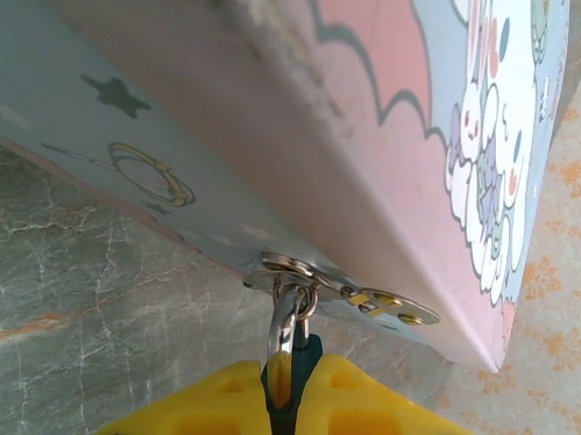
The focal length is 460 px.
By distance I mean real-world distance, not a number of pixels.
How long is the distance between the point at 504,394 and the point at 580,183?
0.29 metres

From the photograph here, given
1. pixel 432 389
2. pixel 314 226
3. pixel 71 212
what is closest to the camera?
pixel 314 226

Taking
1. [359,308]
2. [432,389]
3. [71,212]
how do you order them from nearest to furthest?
[359,308] → [71,212] → [432,389]

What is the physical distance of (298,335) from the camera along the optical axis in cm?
8.8

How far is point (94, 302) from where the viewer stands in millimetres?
146

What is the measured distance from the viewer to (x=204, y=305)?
187mm

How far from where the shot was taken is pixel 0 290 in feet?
0.40

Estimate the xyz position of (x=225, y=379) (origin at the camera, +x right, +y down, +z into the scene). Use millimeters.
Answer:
(-12, 29, 81)

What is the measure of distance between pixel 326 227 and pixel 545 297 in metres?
0.63

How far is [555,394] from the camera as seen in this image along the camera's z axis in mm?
576

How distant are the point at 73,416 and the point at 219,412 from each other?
4.47 inches

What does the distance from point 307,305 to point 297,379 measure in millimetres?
14

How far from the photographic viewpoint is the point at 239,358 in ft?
0.72

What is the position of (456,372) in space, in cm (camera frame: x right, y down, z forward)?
(23.2, 21.6, 64.2)

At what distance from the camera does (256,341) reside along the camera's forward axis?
0.23m

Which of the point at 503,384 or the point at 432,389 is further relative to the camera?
the point at 503,384

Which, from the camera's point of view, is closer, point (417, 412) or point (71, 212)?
point (417, 412)

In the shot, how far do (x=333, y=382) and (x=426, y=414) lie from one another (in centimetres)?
1.7

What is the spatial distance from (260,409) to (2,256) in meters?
0.09

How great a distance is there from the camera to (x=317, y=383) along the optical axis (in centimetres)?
7.9

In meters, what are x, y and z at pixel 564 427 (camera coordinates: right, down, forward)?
(0.335, 0.258, 0.567)

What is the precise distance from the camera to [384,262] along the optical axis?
0.222ft

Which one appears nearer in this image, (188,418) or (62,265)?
(188,418)
